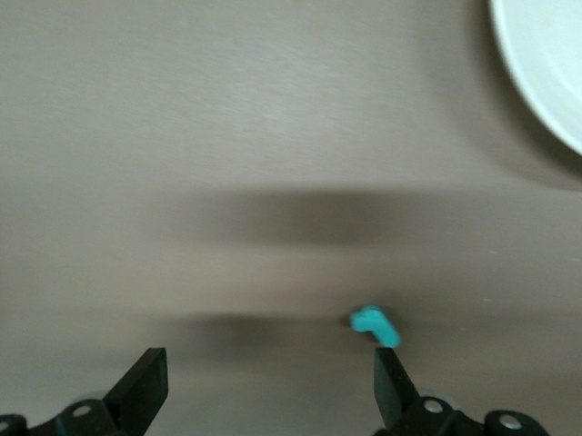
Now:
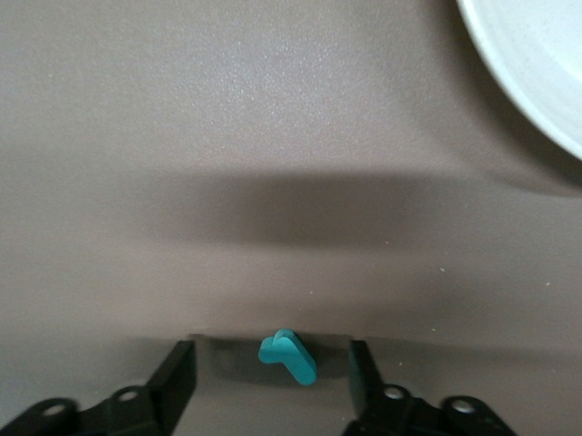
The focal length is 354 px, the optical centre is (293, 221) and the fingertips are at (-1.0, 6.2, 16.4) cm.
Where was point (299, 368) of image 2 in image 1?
[387, 334]
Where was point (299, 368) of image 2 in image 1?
[387, 334]
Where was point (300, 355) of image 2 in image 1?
[388, 324]
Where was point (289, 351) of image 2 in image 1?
[380, 322]
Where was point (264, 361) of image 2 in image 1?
[358, 330]
